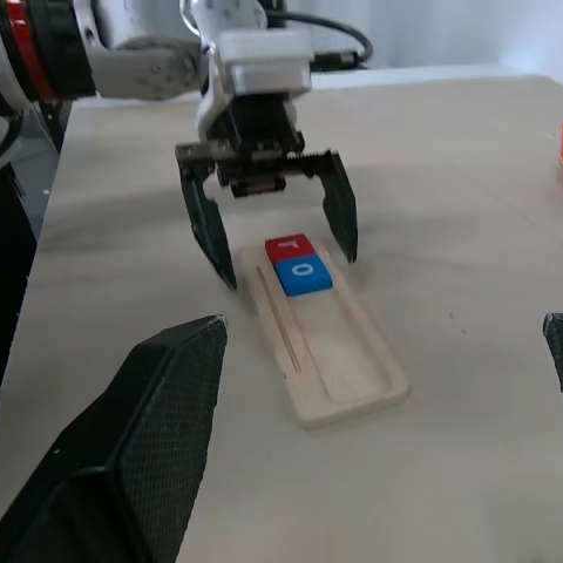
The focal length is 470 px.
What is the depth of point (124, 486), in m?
0.06
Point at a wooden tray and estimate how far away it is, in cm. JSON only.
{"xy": [341, 370], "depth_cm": 24.5}
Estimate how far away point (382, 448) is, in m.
0.21
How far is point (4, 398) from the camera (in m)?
0.23
